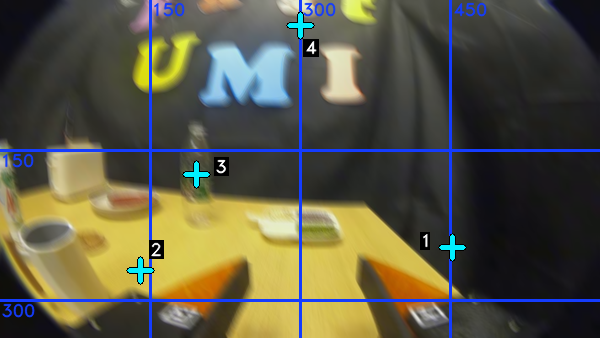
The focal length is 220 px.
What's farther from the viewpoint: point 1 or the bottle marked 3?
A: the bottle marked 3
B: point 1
B: point 1
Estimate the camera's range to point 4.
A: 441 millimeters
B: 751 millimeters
B: 751 millimeters
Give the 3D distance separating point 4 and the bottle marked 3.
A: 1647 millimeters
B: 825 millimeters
B: 825 millimeters
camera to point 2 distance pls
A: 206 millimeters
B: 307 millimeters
A: 206 millimeters
